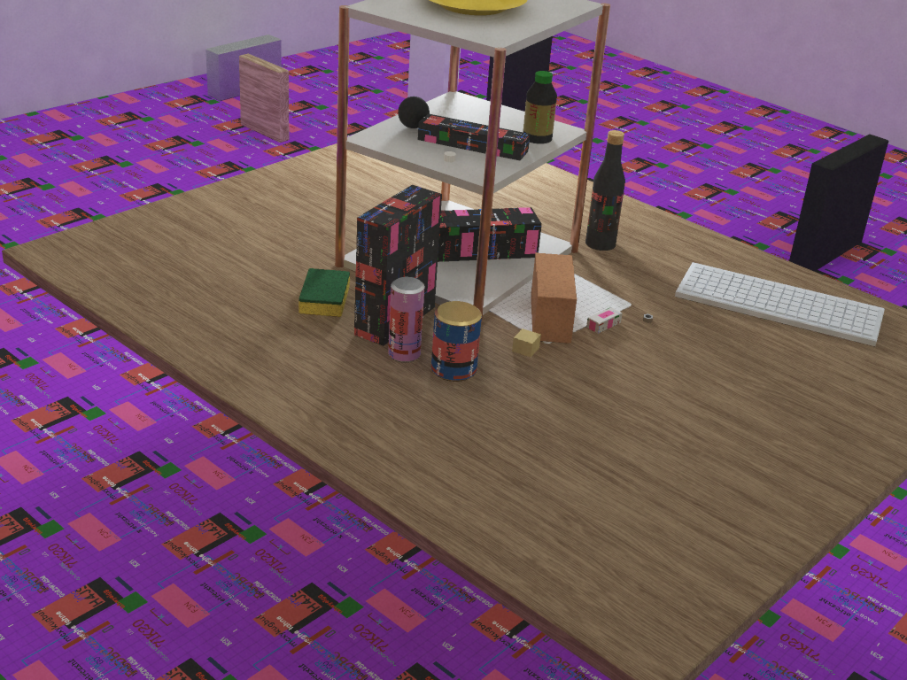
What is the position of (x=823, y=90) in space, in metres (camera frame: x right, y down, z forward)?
(1.625, -1.095, 5.328)

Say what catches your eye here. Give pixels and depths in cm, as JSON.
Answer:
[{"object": "box", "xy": [604, 320], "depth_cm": 208.7}]

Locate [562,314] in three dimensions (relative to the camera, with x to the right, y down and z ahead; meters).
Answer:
(0.181, -0.042, 2.022)

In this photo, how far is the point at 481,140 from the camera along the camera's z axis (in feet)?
6.851

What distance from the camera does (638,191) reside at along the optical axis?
4.585 m

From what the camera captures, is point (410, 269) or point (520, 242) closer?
point (410, 269)

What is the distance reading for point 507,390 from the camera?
1917mm

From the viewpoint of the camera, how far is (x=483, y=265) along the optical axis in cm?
203.8

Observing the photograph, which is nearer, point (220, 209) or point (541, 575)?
point (541, 575)

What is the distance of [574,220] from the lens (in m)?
2.312

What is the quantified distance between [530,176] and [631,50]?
11.829 ft

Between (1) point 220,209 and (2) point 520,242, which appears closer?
(2) point 520,242

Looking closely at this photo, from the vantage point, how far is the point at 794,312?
2161 millimetres

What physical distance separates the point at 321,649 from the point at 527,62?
6.471 ft

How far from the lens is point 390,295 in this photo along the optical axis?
1.970 meters

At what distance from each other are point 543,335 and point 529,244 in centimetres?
27.9

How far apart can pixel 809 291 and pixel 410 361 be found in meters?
0.783

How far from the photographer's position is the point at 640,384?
1.958 m
